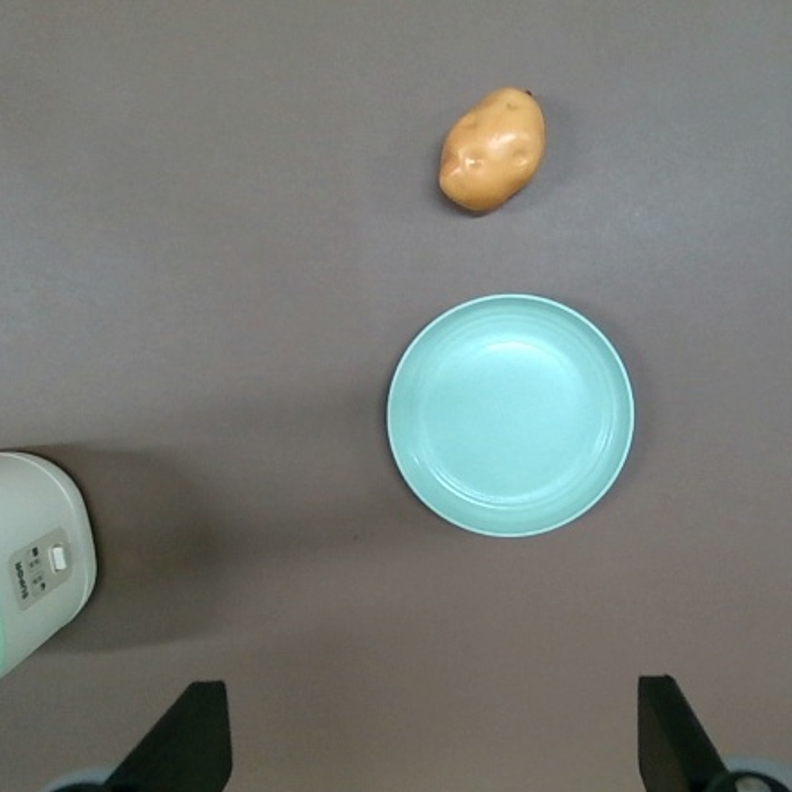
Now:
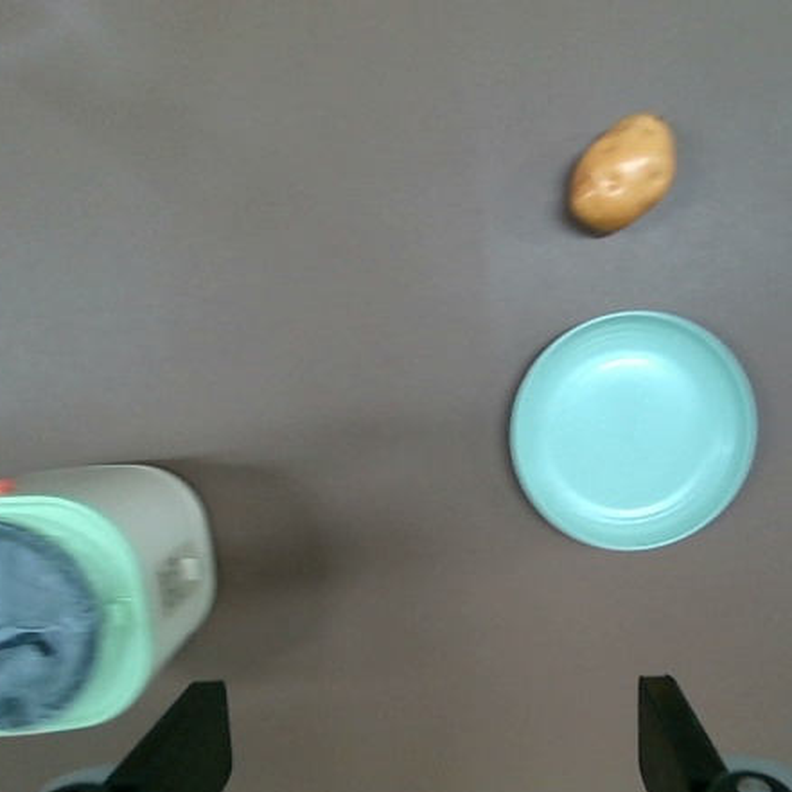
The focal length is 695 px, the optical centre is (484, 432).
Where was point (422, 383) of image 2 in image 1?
[299, 368]
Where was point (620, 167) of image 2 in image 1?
[484, 145]
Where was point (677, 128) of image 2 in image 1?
[549, 102]
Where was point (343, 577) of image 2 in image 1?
[227, 563]
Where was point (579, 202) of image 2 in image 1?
[445, 181]
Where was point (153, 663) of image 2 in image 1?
[7, 657]
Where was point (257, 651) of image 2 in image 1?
[145, 636]
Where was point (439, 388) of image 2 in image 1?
[315, 373]
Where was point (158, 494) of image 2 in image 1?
[24, 483]
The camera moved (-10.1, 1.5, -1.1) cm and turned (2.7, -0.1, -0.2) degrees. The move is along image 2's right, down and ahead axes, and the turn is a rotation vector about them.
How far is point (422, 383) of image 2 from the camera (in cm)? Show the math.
Same point in image 1: (299, 368)
Lens distortion: small
Without the rotation = (299, 368) rotated by (-2.7, 0.1, 0.2) degrees = (301, 400)
Shift in x = 301 − 422 = -121 px
Pixels from centre = 301 − 484 = -183 px
Depth = (focal length × move right − pixels from centre × move ahead) ÷ shift = (695 × (-10.1) − (-183) × (-1.1)) ÷ (-121) = (-7019.5 − 201.3) ÷ (-121) = -7220.8 ÷ (-121) = 59.7 cm
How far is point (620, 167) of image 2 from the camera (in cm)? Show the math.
Same point in image 1: (484, 145)
Lens distortion: small
Without the rotation = (484, 145) rotated by (-2.7, 0.1, 0.2) degrees = (486, 183)
Shift in x = 486 − 620 = -134 px
Pixels from centre = 486 − 484 = 2 px
Depth = (focal length × move right − pixels from centre × move ahead) ÷ shift = (695 × (-10.1) − 2 × (-1.1)) ÷ (-134) = (-7019.5 − (-2.2)) ÷ (-134) = -7017.3 ÷ (-134) = 52.4 cm
